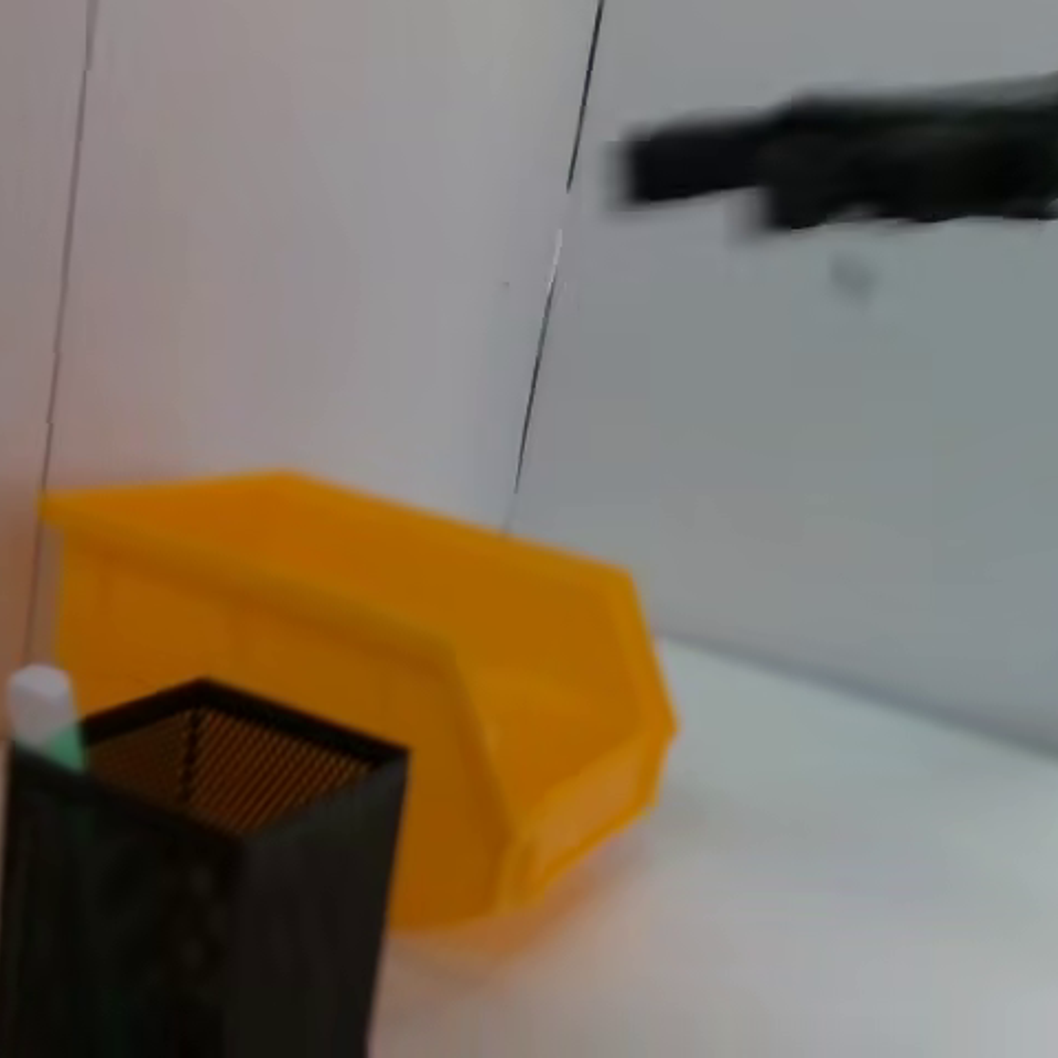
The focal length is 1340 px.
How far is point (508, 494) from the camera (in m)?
0.934
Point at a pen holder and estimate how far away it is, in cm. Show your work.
Location: (197, 882)
Endpoints: (2, 864), (388, 883)
Apparent size = √((388 - 2)² + (883 - 864)²) = 386 px
True size ≈ 9.4 cm
Distance = focal length × true size / apparent size = 1340 × 9.4 / 386 = 32.6 cm
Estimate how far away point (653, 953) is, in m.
0.494
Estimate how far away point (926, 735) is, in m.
0.797
